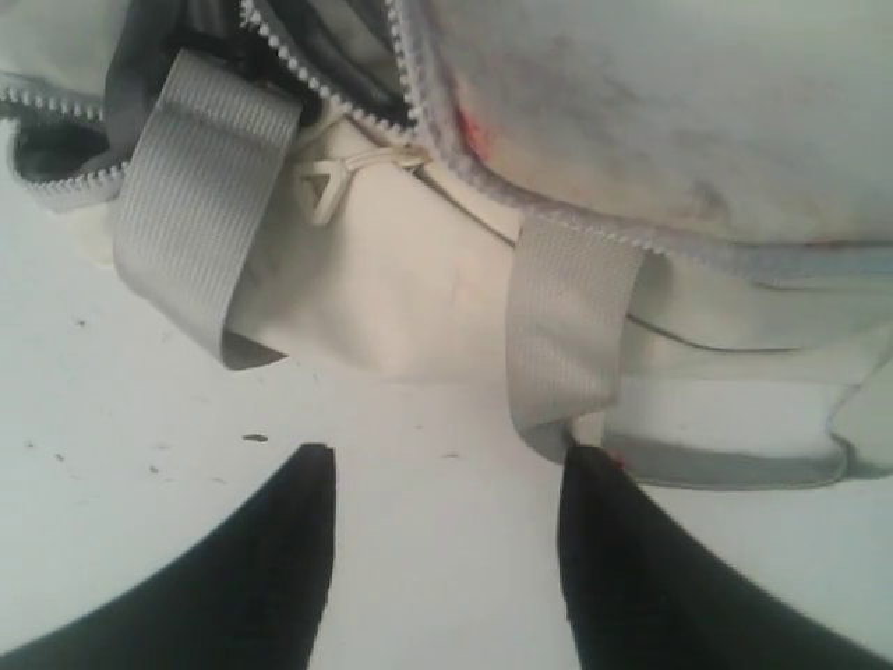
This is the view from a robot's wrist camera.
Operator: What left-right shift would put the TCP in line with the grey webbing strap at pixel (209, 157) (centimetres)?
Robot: My estimate is 7.0cm left.
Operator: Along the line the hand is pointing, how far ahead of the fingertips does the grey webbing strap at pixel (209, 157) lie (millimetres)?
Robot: Approximately 103mm.
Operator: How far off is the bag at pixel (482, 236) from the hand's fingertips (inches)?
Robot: Around 4.1in, I'd say.
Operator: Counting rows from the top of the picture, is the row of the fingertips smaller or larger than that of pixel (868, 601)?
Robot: The row number is smaller for the fingertips.
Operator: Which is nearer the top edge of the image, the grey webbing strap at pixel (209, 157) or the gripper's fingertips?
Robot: The grey webbing strap at pixel (209, 157) is closer to the top edge than the gripper's fingertips.
